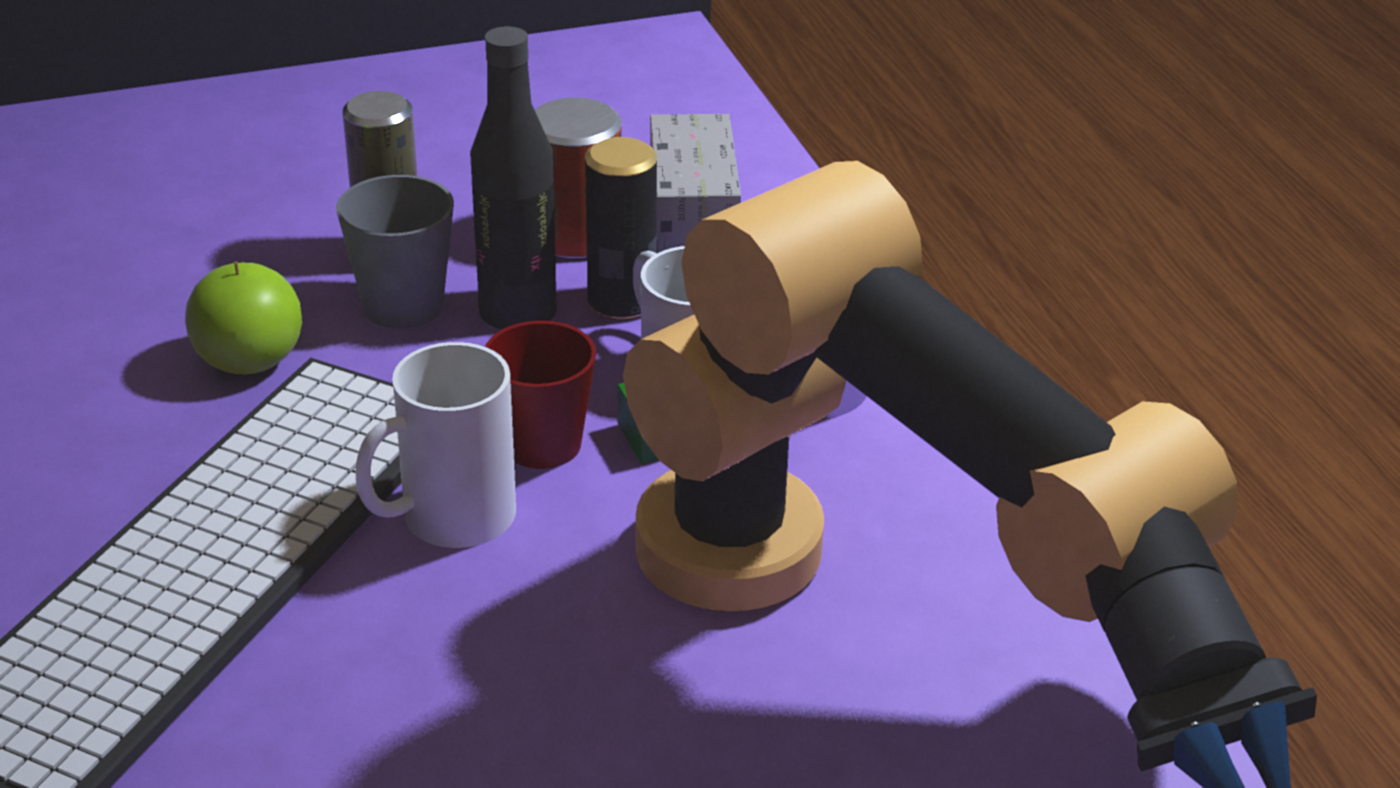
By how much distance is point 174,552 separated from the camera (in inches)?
51.94

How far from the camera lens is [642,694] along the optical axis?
4.094 feet

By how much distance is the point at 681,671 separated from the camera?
1.264 metres

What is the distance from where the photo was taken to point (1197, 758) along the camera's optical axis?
1.056m

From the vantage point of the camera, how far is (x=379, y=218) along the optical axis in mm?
1569

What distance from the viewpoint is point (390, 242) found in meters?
1.496

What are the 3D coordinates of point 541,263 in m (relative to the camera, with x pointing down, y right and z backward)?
(-0.097, -0.118, -1.530)

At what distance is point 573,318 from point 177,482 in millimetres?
338

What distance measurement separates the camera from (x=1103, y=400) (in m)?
2.605

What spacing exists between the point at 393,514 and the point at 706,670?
235 mm

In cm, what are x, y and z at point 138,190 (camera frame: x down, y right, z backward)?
(-16.9, -46.8, -171.1)

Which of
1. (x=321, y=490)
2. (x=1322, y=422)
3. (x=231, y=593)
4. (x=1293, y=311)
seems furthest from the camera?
(x=1293, y=311)

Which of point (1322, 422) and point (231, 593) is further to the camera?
point (1322, 422)

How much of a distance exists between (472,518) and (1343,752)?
116.2cm

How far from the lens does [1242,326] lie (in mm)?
2744

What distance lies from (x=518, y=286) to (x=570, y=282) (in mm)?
86

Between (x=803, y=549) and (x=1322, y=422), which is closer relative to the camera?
(x=803, y=549)
